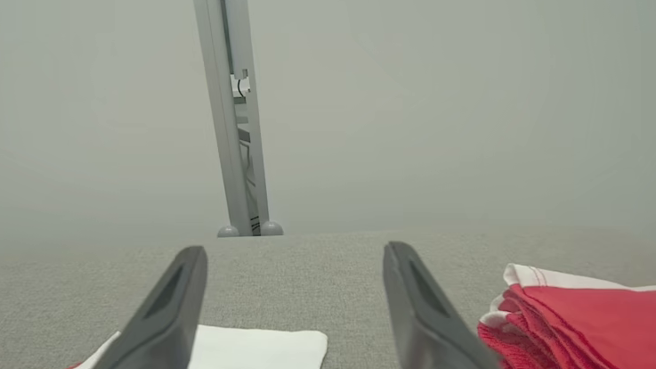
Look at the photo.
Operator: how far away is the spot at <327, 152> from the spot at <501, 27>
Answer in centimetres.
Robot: Close to 29.9 cm.
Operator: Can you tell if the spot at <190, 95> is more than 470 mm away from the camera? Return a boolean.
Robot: true
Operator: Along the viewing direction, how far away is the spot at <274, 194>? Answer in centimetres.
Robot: 73.6 cm.
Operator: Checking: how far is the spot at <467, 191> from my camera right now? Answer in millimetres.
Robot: Roughly 737 mm.
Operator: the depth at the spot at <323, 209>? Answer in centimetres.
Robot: 74.7 cm.
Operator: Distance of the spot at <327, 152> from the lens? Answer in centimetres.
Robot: It's 70.9 cm away.
